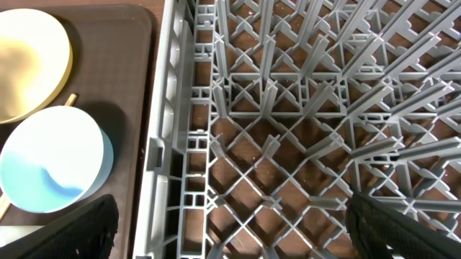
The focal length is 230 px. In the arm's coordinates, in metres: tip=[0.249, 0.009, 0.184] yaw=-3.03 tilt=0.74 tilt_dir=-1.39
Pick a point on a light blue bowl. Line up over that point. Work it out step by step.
Light blue bowl: pixel (56, 155)
Going straight down, the gripper lands at: (238, 207)
Gap right in the picture ≈ -0.234 m
Gap up in the picture ≈ 0.061 m
Picture right, in the arm's axes = (cos(yaw), sin(yaw)) = (cos(-3.03), sin(-3.03)) = (-0.994, -0.111)
Picture up, in the arm's axes = (-sin(yaw), cos(yaw)) = (0.111, -0.994)
Move = gap right × picture right + gap up × picture up = -0.234 × (-0.994, -0.111) + 0.061 × (0.111, -0.994) = (0.239, -0.035) m
Target = tip + move = (0.249, 0.009) + (0.239, -0.035) = (0.488, -0.026) m
Length of the move = √(0.239² + (-0.035)²) = 0.242 m
Lined up before moving (within 0.02 m)? 0.242 ≥ 0.02, so no
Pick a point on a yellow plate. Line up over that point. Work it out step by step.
Yellow plate: pixel (36, 50)
Going straight down, the gripper lands at: (238, 207)
Gap right in the picture ≈ -0.303 m
Gap up in the picture ≈ 0.221 m
Picture right, in the arm's axes = (cos(yaw), sin(yaw)) = (cos(-3.03), sin(-3.03)) = (-0.994, -0.111)
Picture up, in the arm's axes = (-sin(yaw), cos(yaw)) = (0.111, -0.994)
Move = gap right × picture right + gap up × picture up = -0.303 × (-0.994, -0.111) + 0.221 × (0.111, -0.994) = (0.326, -0.186) m
Target = tip + move = (0.249, 0.009) + (0.326, -0.186) = (0.575, -0.177) m
Length of the move = √(0.326² + (-0.186)²) = 0.375 m
Lined up before moving (within 0.02 m)? 0.375 ≥ 0.02, so no
